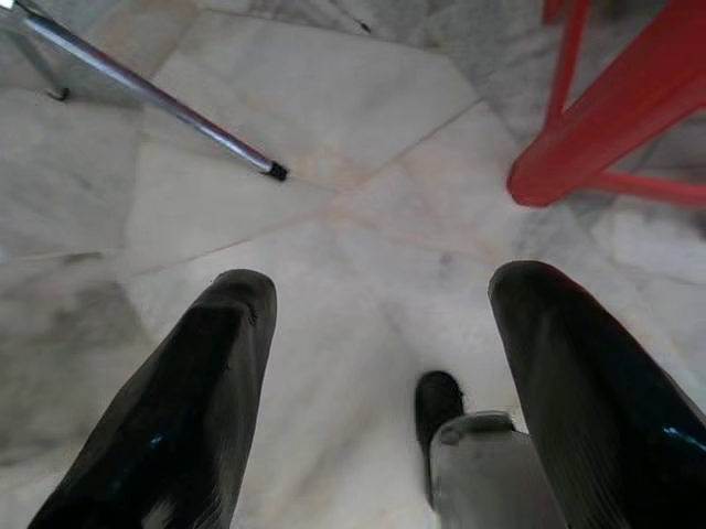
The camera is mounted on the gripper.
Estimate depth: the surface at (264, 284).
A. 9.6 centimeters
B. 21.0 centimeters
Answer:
A.
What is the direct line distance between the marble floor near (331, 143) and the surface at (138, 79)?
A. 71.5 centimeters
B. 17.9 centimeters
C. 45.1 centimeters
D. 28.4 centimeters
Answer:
D.
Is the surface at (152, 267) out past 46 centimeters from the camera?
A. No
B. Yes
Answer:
B.
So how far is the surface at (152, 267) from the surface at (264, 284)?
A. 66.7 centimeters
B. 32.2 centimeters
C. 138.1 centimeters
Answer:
A.
